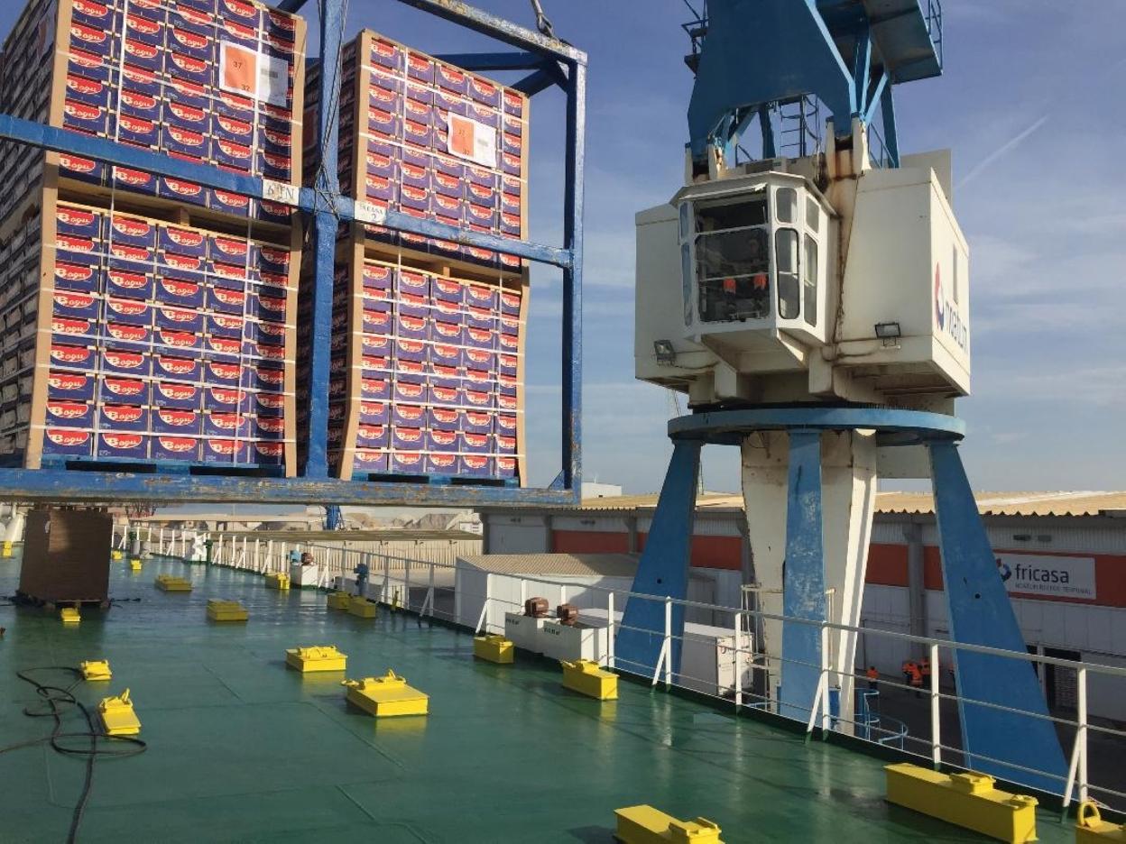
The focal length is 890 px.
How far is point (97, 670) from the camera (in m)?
9.750
